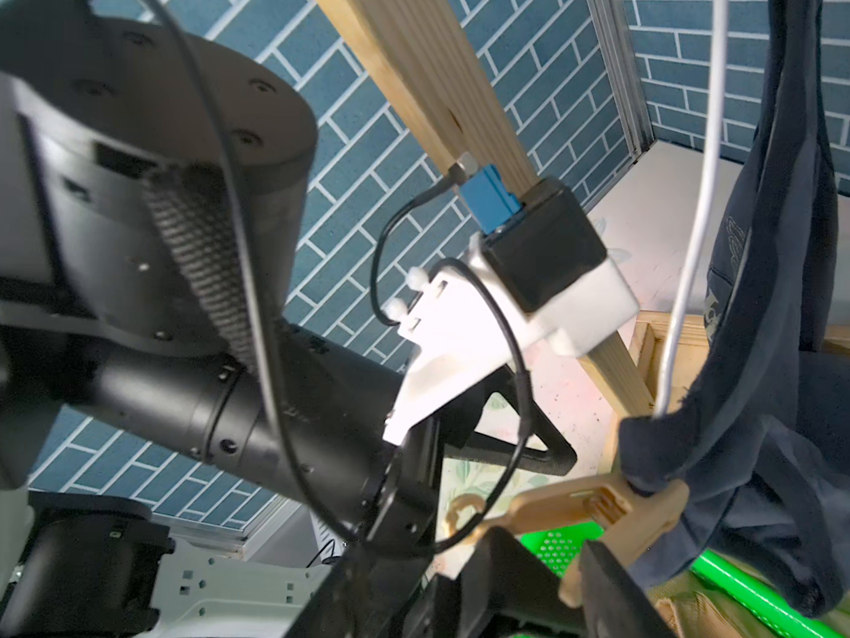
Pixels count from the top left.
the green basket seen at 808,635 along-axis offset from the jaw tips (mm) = 117
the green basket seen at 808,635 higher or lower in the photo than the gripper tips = lower
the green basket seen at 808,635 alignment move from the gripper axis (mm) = 252 right, 239 down
